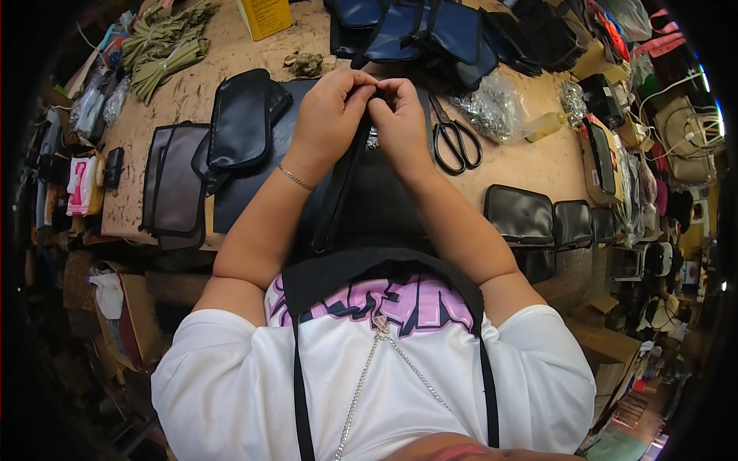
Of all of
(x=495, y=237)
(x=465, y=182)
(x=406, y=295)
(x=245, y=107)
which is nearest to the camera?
(x=406, y=295)

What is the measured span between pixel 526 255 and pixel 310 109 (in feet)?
2.669

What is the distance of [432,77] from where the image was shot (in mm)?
435

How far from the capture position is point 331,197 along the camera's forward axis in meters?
0.273

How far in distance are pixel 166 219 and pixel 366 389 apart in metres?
0.430

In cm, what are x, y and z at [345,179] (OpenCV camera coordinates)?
(-3.6, -5.6, 27.5)

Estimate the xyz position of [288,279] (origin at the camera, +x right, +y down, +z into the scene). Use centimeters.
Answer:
(-9.7, 5.8, 24.7)

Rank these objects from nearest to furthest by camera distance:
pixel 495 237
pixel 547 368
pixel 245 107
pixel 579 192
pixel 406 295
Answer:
1. pixel 547 368
2. pixel 406 295
3. pixel 495 237
4. pixel 245 107
5. pixel 579 192

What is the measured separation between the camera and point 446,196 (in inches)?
10.96

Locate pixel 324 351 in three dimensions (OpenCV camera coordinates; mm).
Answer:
(-44, 107, 182)

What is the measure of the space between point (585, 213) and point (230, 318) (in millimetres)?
833

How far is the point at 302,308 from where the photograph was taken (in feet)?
0.700

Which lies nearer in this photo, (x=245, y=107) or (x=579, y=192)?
(x=245, y=107)

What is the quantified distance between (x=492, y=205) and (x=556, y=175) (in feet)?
0.872

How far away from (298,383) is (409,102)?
314 mm

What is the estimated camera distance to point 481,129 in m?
0.439

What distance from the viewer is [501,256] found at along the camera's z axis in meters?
0.302

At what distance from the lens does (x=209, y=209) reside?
36.9 centimetres

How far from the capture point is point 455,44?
1.066 ft

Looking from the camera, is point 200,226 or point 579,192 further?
point 579,192

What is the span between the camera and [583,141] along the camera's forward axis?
51.1cm

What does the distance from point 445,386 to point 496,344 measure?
0.222ft
